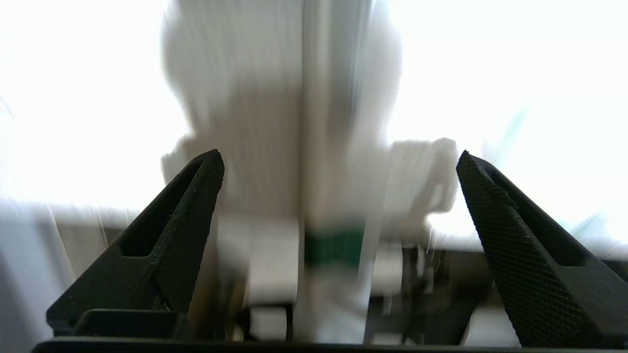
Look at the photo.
For this image, is the camera closer to pixel column 520, row 213 or not, when compared with pixel column 127, row 30?
=> yes
Give me the range from the camera to pixel column 477, row 44. Tell me briefly.
=> Maybe 0.116 meters.
Where along the depth axis is pixel column 97, row 125, counting from the camera? Tell me briefly.
=> Approximately 0.129 meters.
Roughly how far is pixel column 477, row 44 from pixel column 520, row 213 in the actual scene? Answer in a sentence.
=> That's roughly 0.065 meters.
From this vantage point, how far off is pixel column 233, row 164? Tell me briefly.
=> Approximately 0.139 meters.
how far pixel column 233, row 164 from pixel column 170, row 72
Tell me briefly.
=> Just about 0.043 meters.
Depth of pixel column 537, row 33 from the viewer? Tell me briefly.
=> 0.116 meters.
